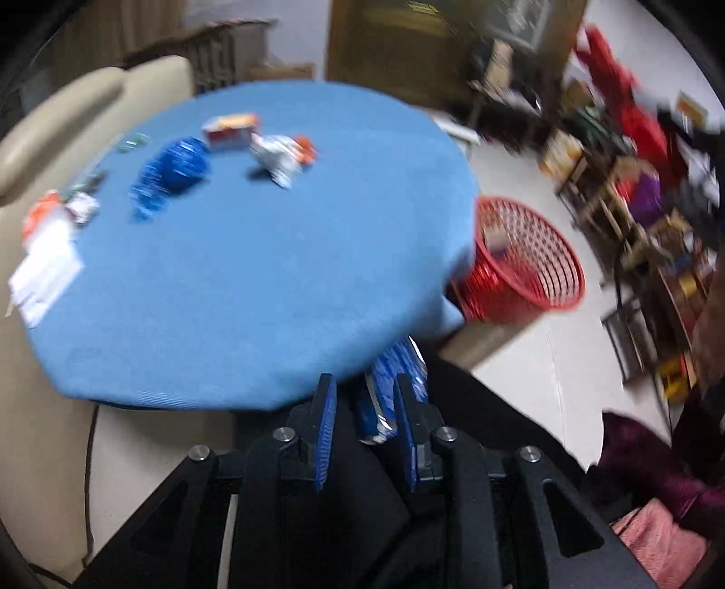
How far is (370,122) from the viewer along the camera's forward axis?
0.424 metres

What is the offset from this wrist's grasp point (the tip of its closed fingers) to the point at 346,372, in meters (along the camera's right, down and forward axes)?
(-0.011, 0.012, 0.078)

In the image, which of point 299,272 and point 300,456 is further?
point 299,272

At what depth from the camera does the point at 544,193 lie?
1.578 metres

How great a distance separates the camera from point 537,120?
1457 mm

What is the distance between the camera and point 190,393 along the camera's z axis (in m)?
0.170

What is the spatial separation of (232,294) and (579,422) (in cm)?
121.6

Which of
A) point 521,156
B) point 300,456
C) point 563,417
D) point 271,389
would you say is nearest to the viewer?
point 300,456

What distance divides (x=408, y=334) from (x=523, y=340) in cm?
91.5

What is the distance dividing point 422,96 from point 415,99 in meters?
0.078

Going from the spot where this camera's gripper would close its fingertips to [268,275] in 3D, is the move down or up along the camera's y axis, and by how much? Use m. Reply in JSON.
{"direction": "up", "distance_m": 0.065}

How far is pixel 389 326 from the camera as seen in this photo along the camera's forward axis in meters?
0.223

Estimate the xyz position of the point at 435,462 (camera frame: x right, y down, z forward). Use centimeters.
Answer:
(2.2, 4.5, 7.2)

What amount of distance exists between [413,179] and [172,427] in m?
0.828

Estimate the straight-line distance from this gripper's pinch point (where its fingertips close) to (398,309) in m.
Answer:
0.110

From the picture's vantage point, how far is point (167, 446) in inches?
22.50

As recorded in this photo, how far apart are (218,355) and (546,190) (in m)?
2.270

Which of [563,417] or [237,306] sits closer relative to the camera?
[237,306]

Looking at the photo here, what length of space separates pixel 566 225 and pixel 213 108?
6.420ft

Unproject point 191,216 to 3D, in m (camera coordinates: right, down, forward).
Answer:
(-0.192, -0.107, 0.260)

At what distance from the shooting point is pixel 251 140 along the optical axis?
0.330 meters

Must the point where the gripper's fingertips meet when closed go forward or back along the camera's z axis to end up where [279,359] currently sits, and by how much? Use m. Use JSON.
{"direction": "forward", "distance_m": 0.065}

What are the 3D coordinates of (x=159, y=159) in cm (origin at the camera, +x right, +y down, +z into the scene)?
(-25.4, -19.1, 24.2)

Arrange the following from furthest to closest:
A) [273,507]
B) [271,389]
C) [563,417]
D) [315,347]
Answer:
1. [563,417]
2. [315,347]
3. [271,389]
4. [273,507]

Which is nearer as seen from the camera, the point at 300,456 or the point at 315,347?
the point at 300,456

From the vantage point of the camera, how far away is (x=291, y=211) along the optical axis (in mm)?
276

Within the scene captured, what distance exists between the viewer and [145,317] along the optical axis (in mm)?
195
